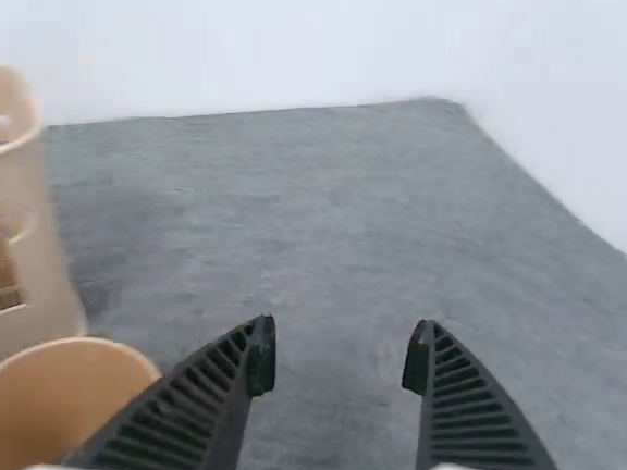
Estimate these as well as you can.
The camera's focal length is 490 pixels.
Compute the norm of the vector from the spot at pixel [355, 98] to the white wall at [284, 33]. [inches]
5.3 inches.
From the camera's point of view, is the white wall at [284, 33] more than 30 inches away? Write 1 for yes and 0 for no.
0
the depth at the spot at pixel [68, 281] (inches)?
11.3 inches.
Would you say the spot at pixel [226, 101] is behind the spot at pixel [389, 219], depth-wise, from the camera's view? Write 1 for yes and 0 for no.
1
Please tell me the depth of the spot at pixel [355, 98] as seen from the camera. [inches]
24.3 inches.
In this picture, how far from the camera is the spot at pixel [397, 256] (inches)?
16.9 inches.
